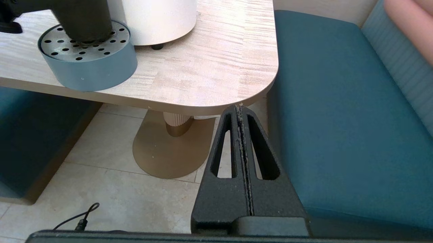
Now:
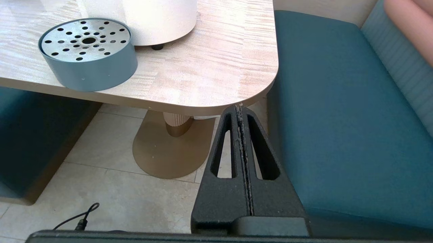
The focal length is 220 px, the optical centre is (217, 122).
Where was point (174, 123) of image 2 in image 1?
[174, 123]
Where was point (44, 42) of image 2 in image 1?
[43, 41]
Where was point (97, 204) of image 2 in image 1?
[97, 203]
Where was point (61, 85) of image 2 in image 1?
[61, 84]
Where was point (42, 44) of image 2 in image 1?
[42, 44]
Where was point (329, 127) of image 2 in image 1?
[329, 127]
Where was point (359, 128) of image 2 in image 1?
[359, 128]
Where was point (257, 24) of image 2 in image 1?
[257, 24]
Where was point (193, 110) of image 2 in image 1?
[193, 109]
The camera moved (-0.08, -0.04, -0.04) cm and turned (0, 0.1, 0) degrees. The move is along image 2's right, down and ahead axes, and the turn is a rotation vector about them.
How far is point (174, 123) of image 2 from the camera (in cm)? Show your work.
Match in image 1: (174, 123)
Lens distortion: small
With the camera's turn undone = (174, 123) rotated by (0, -0.1, 0) degrees = (174, 123)
Parallax in x = 174 - 174 = 0 px, too small to triangulate
Estimated depth ≈ 106.7 cm
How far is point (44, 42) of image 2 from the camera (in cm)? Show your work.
Match in image 1: (43, 41)
Lens distortion: small
With the camera's turn undone = (43, 41) rotated by (0, -0.1, 0) degrees = (42, 41)
Parallax in x = 42 - 44 = -2 px, too small to triangulate
Estimated depth ≈ 30.1 cm
